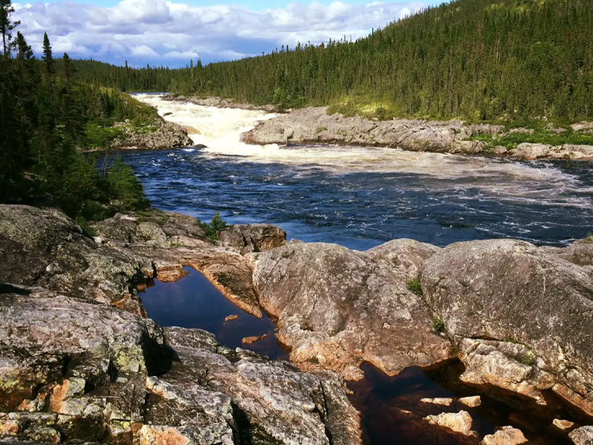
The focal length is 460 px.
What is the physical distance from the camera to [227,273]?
23.4 meters

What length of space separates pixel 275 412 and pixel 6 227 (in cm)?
1395

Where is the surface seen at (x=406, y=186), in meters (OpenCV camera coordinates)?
(13.33, -4.33, 55.99)

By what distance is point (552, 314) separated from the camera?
14744 millimetres

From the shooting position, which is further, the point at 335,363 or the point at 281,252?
the point at 281,252

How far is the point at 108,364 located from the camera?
382 inches

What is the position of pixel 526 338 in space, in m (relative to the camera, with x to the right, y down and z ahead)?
(7.60, 3.84, 15.10)

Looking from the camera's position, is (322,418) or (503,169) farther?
(503,169)

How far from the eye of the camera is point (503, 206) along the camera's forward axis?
45.4 m

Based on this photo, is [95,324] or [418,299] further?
[418,299]

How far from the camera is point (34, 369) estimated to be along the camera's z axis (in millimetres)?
8922

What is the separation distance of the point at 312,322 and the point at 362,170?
51239mm

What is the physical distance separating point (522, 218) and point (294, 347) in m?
32.2

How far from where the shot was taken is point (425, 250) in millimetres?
22068

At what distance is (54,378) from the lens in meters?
9.00

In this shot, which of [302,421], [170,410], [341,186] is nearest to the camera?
[170,410]

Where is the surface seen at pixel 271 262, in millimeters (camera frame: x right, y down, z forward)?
(-1163, 1863, 21809)

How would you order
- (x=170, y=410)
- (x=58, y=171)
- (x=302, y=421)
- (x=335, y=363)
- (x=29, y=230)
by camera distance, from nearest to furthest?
(x=170, y=410) → (x=302, y=421) → (x=335, y=363) → (x=29, y=230) → (x=58, y=171)

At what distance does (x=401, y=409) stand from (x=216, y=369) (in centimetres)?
577

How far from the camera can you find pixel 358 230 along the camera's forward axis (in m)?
39.0

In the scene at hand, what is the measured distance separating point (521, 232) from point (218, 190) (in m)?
33.1

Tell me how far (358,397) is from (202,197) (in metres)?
40.1

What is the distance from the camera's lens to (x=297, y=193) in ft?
176
